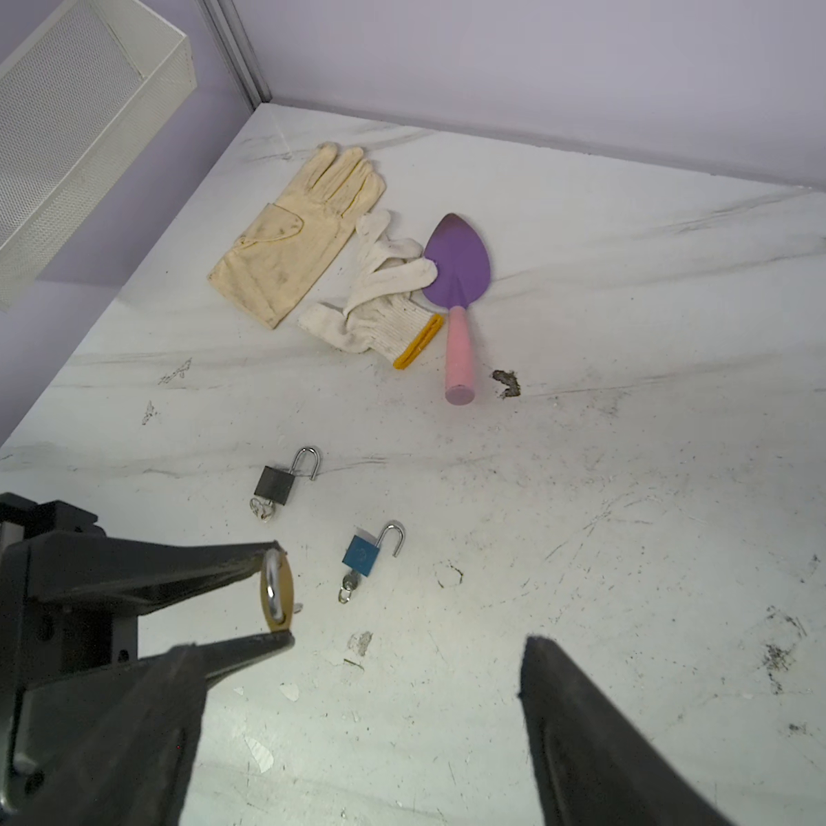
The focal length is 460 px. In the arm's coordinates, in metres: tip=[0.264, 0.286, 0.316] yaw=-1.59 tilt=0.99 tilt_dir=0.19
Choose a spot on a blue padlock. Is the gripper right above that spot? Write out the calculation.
Blue padlock: pixel (361, 555)
Spot straight below the gripper: (469, 662)
Offset right in the image ≈ -0.079 m
Offset up in the image ≈ 0.075 m
Image right, in the arm's axes = (cos(yaw), sin(yaw)) = (cos(-1.59), sin(-1.59)) = (-0.019, -1.000)
Image up, in the arm's axes = (-sin(yaw), cos(yaw)) = (1.000, -0.019)
Move = offset right · image right + offset up · image up = -0.079 · (-0.019, -1.000) + 0.075 · (1.000, -0.019) = (0.077, 0.078) m
New position = tip + move = (0.264, 0.286) + (0.077, 0.078) = (0.341, 0.364) m
Length of the move = √(0.077² + 0.078²) = 0.110 m
Lined up (within 0.02 m)? 0.110 ≥ 0.02, so no
